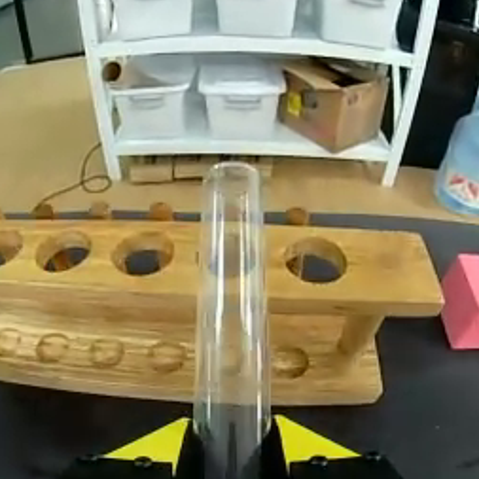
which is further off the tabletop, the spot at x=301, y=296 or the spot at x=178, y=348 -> The spot at x=301, y=296.
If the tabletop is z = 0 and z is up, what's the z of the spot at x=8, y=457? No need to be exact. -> 0 inches.
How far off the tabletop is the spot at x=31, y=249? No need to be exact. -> 3 inches.
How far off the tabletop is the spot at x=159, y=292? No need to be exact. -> 3 inches.
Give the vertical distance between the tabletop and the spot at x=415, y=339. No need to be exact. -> 0 inches.
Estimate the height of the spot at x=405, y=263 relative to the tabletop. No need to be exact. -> 3 inches.
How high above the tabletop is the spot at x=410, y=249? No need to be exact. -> 3 inches.
